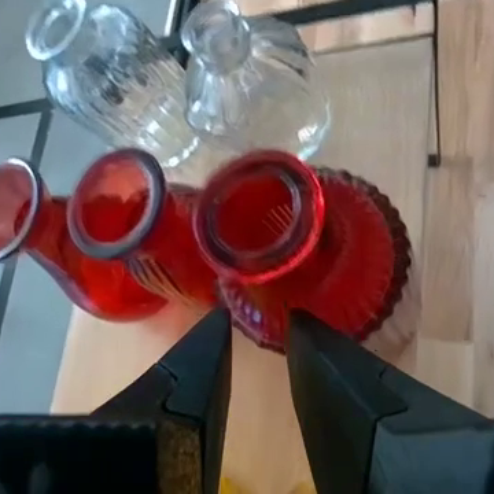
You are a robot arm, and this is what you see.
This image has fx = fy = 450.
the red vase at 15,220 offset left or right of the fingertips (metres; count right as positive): -0.09
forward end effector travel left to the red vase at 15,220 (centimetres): 7
